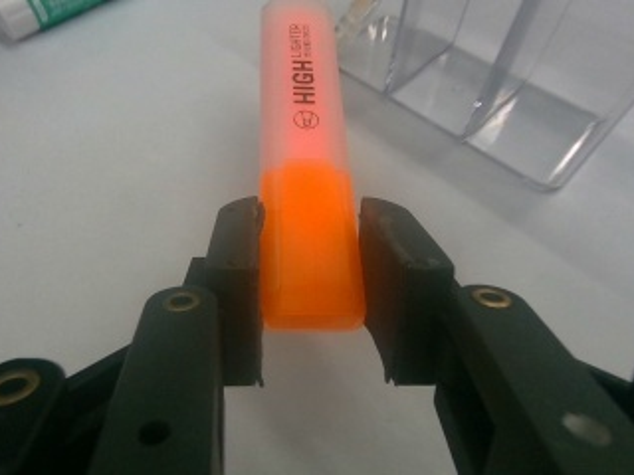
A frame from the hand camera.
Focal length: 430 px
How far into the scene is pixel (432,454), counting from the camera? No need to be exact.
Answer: Approximately 0.13 m.
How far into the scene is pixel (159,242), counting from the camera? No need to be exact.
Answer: Approximately 0.16 m.
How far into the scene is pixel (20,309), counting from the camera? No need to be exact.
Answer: Approximately 0.14 m.
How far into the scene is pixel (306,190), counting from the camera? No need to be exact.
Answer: Approximately 0.11 m.
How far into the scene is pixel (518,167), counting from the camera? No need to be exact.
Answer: Approximately 0.19 m.
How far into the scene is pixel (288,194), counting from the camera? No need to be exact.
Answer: Approximately 0.11 m.
